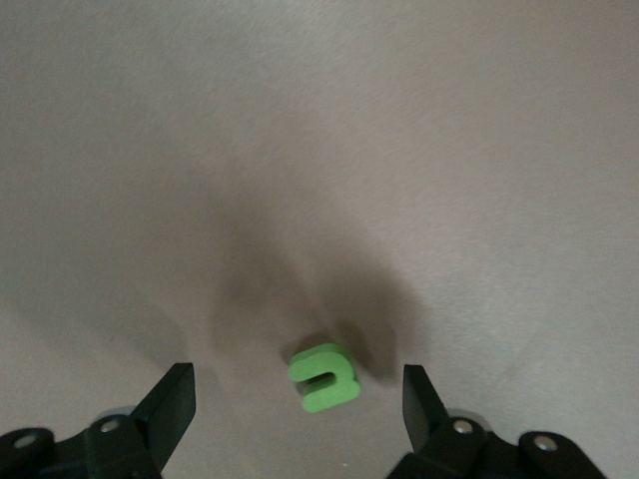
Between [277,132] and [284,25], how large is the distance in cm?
3.7

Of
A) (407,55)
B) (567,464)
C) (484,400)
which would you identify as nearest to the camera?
(567,464)

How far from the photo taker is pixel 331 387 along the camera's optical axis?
153 millimetres

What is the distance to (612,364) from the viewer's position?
0.509ft

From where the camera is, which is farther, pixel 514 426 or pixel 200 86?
pixel 514 426

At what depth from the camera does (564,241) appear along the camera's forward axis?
0.484 ft

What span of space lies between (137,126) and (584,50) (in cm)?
16.4

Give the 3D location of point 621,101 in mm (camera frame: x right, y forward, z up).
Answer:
(108, 139, 52)

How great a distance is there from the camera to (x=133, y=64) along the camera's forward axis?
0.138 metres

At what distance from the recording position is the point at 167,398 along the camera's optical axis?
127 mm

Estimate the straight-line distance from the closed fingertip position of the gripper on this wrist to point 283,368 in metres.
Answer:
0.015

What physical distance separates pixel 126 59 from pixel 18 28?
0.039 meters

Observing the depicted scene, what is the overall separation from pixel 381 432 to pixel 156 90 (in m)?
0.161

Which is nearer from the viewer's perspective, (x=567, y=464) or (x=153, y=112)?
(x=567, y=464)

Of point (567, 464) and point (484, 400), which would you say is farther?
point (484, 400)

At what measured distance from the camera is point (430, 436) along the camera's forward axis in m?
0.105

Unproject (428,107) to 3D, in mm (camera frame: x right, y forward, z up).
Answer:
(39, 140, 50)

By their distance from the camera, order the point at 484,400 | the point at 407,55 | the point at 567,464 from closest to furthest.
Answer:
the point at 567,464 < the point at 407,55 < the point at 484,400

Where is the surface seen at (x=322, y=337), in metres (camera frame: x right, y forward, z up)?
(0.000, 0.155, -0.038)

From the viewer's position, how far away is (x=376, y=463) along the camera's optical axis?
0.163 m

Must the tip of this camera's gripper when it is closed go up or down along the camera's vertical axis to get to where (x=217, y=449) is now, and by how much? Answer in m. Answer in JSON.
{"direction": "down", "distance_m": 0.025}

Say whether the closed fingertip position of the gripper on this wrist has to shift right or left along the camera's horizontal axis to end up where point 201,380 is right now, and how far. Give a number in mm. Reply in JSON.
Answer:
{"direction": "left", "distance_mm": 39}

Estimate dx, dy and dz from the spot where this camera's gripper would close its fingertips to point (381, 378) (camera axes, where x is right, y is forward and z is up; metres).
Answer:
(0.034, -0.007, 0.007)

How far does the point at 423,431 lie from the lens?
12.0 centimetres

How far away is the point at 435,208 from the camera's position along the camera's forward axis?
0.146 m

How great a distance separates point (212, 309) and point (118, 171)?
0.063 m

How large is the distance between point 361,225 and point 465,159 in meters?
0.045
